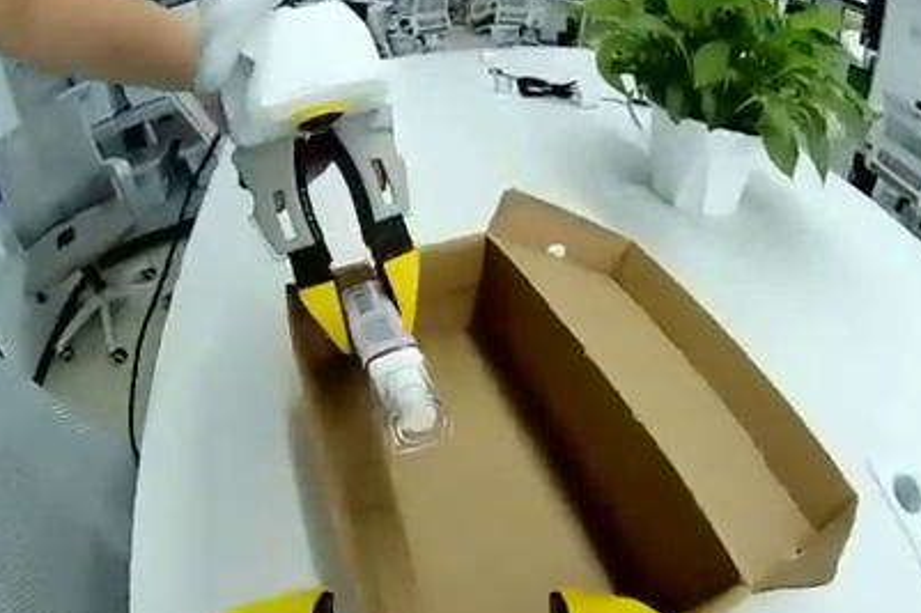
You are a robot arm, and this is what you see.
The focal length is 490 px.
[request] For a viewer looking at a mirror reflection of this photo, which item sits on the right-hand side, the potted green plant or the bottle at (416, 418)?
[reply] the bottle
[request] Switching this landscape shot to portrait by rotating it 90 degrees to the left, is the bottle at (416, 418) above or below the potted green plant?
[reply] below
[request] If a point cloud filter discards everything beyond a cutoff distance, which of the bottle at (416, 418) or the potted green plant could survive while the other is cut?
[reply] the bottle
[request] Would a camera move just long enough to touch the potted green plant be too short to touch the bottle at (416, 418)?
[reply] no
